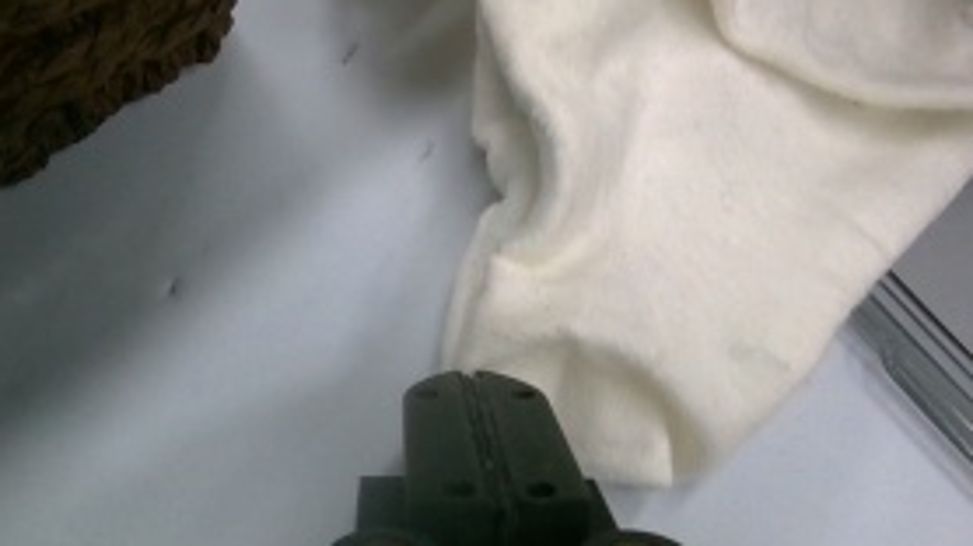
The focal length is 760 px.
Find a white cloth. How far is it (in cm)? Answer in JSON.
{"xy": [719, 194], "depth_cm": 11.5}
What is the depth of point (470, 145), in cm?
13.4
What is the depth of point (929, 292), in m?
0.152
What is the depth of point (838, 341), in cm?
14.3
